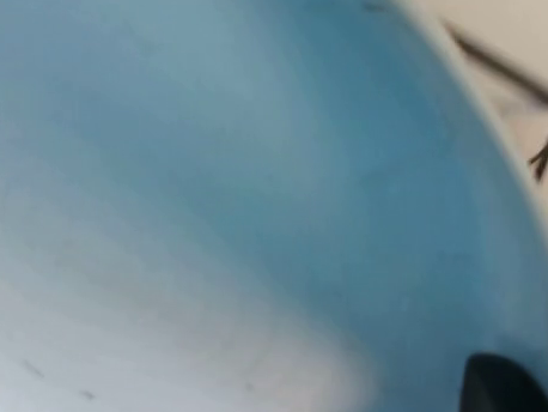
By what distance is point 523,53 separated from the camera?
47.9cm

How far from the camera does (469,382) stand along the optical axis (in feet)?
0.370

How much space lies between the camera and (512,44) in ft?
1.568

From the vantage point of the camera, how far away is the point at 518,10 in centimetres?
45.5
